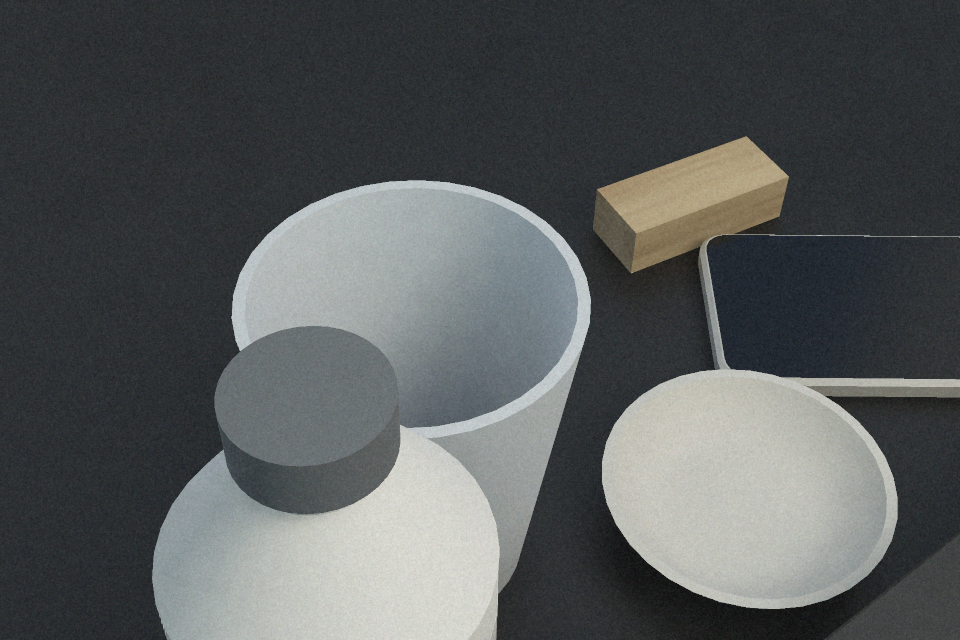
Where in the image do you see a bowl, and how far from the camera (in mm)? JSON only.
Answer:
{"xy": [749, 489], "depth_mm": 385}

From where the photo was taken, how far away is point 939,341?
421 mm

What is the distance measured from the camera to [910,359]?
1.363 ft

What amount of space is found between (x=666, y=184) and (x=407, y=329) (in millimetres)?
137

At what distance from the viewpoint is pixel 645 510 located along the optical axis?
0.377 m

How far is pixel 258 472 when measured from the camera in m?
0.208

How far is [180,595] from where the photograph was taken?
23.3 centimetres

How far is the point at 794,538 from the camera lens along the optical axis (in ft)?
1.225

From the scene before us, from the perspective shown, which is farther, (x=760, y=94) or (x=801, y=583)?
(x=760, y=94)

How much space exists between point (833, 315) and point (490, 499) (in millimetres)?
171

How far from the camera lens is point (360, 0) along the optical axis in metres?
0.565

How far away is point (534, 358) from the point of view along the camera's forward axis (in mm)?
342

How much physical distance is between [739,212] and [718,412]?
9.2cm

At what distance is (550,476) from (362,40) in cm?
23.4

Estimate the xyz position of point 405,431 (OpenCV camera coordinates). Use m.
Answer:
(-0.014, 0.021, 0.244)

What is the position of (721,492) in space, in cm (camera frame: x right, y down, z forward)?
(7.1, 5.1, 38.4)

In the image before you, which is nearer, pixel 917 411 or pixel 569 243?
pixel 917 411
